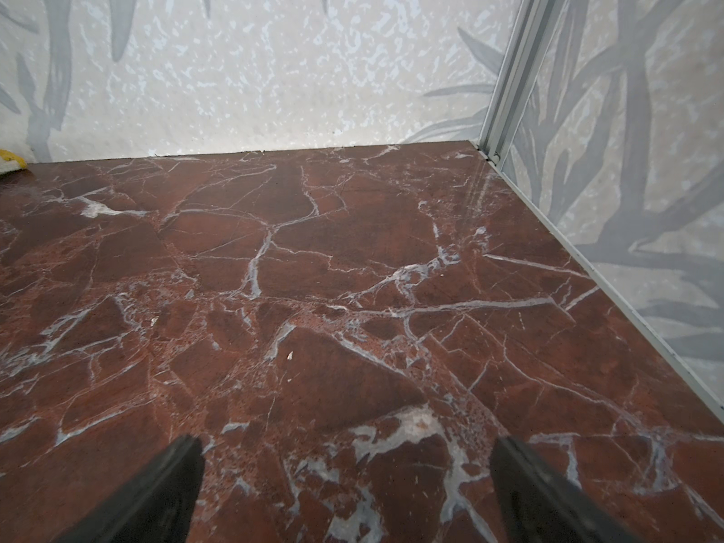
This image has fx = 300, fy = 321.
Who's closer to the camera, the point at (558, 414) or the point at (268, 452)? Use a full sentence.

For the point at (558, 414) versus the point at (268, 452), closer to the camera is the point at (268, 452).

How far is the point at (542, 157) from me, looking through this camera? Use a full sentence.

The camera depth at the point at (542, 157) is 39.8 cm.

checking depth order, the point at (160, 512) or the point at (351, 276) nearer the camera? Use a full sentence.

Comparing the point at (160, 512) with the point at (351, 276), the nearer to the camera is the point at (160, 512).

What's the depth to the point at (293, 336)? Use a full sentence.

The point at (293, 336) is at a depth of 20.7 cm.

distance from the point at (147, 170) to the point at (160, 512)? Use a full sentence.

The segment joining the point at (147, 170) and the point at (160, 512) has a length of 37.1 cm.

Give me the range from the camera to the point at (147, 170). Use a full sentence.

In camera coordinates, the point at (147, 170) has a depth of 34.0 cm.

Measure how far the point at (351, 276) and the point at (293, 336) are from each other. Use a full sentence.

Between the point at (351, 276) and the point at (293, 336), the distance is 6.8 cm.

